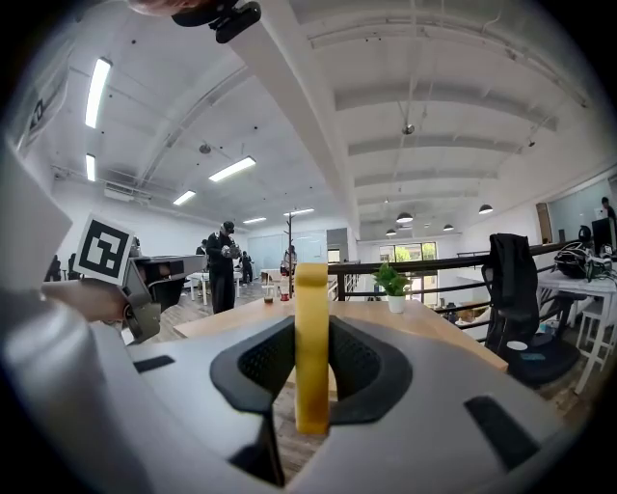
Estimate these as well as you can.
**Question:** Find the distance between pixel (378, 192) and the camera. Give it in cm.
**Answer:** 516.2

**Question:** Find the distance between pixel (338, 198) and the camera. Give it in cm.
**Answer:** 254.0

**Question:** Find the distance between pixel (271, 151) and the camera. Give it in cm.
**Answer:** 321.0

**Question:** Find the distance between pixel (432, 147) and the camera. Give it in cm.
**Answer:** 256.8

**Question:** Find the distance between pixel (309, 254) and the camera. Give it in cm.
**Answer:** 644.0

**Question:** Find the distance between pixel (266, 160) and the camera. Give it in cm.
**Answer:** 352.2

